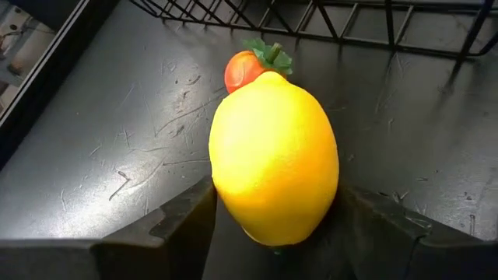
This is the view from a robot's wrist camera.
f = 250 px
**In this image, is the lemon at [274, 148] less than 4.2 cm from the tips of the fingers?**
yes

